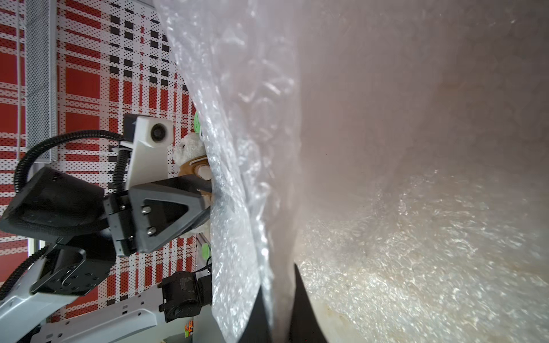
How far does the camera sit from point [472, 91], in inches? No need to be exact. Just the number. 6
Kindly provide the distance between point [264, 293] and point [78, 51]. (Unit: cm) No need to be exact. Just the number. 81
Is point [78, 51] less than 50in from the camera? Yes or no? yes
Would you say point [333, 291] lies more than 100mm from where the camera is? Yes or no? yes
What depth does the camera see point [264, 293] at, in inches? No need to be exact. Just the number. 3
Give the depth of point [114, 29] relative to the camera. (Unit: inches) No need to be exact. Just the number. 23
